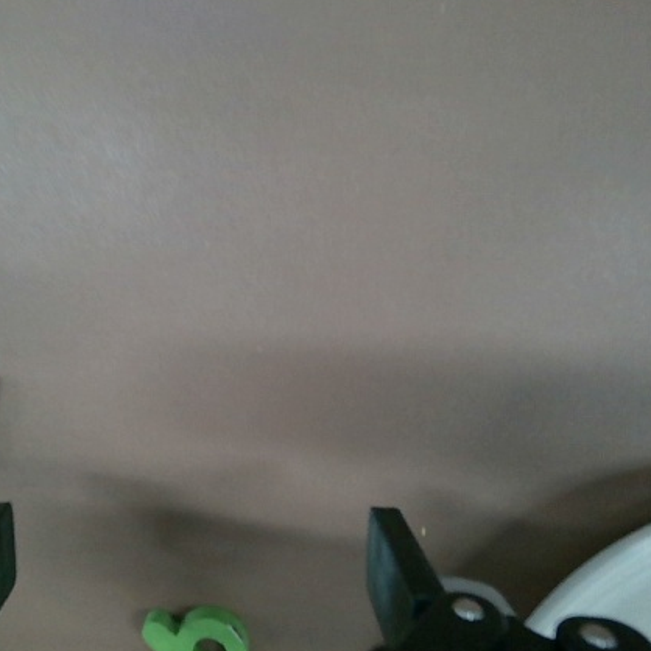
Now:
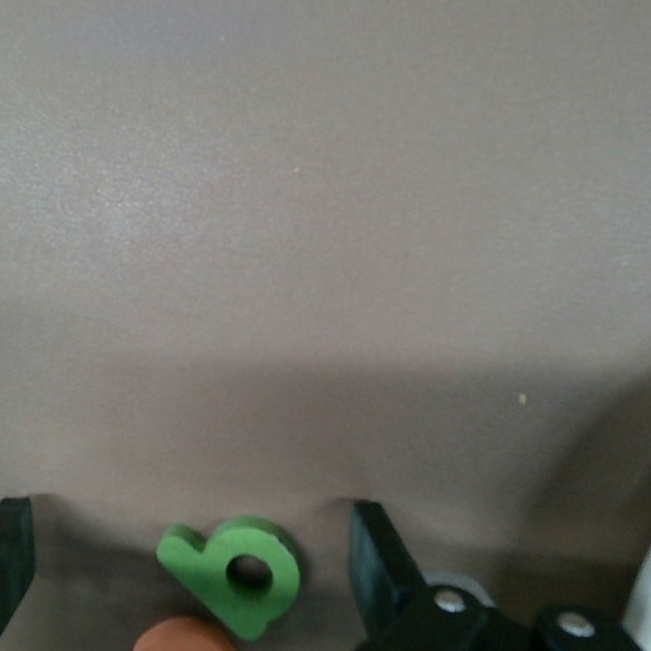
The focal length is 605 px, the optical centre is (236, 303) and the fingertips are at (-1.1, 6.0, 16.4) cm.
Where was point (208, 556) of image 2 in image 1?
[180, 637]
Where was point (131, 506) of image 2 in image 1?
[123, 593]
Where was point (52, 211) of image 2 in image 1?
[73, 355]
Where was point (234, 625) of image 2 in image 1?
out of view
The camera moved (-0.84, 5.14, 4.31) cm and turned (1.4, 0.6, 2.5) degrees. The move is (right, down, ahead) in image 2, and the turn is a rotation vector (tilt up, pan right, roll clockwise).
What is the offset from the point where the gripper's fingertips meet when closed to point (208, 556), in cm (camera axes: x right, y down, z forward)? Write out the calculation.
In image 1: (180, 637)
Lens distortion: small
With the camera's turn undone = (180, 637) rotated by (-1.4, -0.6, -2.5) degrees = (188, 659)
Shift in y = 659 − 556 = 103 px
Pixels from centre = 659 − 303 = 356 px
Depth = (focal length × move down − pixels from centre × move ahead) / shift = (605 × 5.14 − 356 × 4.31) / 103 = (3109.7 − 1534.36) / 103 = 1575.34 / 103 = 15.3 cm
Right of the camera = (x − centre x) × depth / focal length = (208 − 236) × 15.3 / 605 = -0.7 cm
Down from the camera = (y − centre y) × depth / focal length = (556 − 303) × 15.3 / 605 = 6.4 cm
Offset = (right, down, depth) − fingertips = (-0.7, 6.4, 15.3) − (-1.1, 6.0, 16.4) = (0.4, 0.4, -1.1) cm
If I closed now, would that point be between the fingertips? yes
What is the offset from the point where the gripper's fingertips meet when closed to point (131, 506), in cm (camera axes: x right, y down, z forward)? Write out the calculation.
In image 1: (123, 593)
Lens distortion: small
With the camera's turn undone = (123, 593) rotated by (-1.4, -0.6, -2.5) degrees = (128, 617)
Shift in y = 617 − 506 = 111 px
Pixels from centre = 617 − 303 = 314 px
Depth = (focal length × move down − pixels from centre × move ahead) / shift = (605 × 5.14 − 314 × 4.31) / 111 = (3109.7 − 1353.34) / 111 = 1756.36 / 111 = 15.8 cm
Right of the camera = (x − centre x) × depth / focal length = (131 − 236) × 15.8 / 605 = -2.7 cm
Down from the camera = (y − centre y) × depth / focal length = (506 − 303) × 15.8 / 605 = 5.3 cm
Offset = (right, down, depth) − fingertips = (-2.7, 5.3, 15.8) − (-1.1, 6.0, 16.4) = (-1.6, -0.7, -0.6) cm
If I closed now, would that point be between the fingertips? yes
